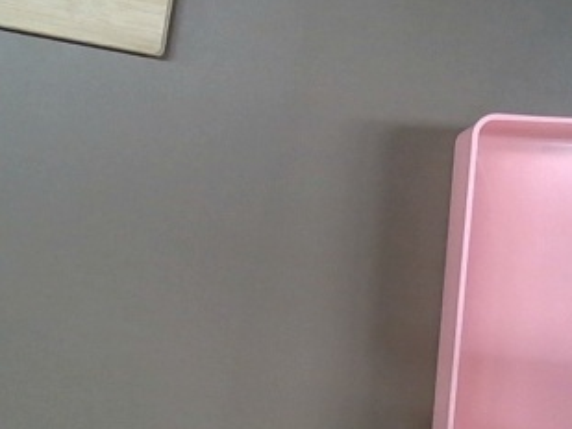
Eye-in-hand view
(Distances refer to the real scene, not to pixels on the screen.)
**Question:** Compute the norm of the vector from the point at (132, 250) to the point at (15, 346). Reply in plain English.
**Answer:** approx 0.133 meters

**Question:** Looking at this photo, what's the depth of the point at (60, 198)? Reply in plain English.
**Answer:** Approximately 0.595 meters.

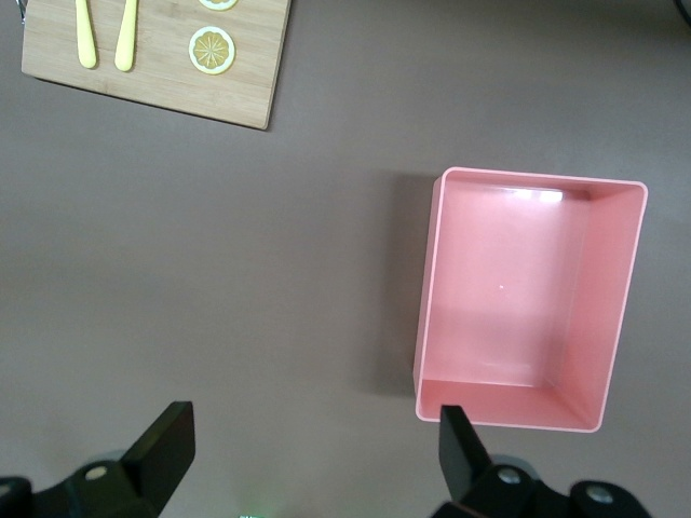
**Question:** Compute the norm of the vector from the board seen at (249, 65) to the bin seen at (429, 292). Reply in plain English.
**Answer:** approx 0.376 meters

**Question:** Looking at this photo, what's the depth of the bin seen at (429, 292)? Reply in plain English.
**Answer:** Approximately 0.510 meters.

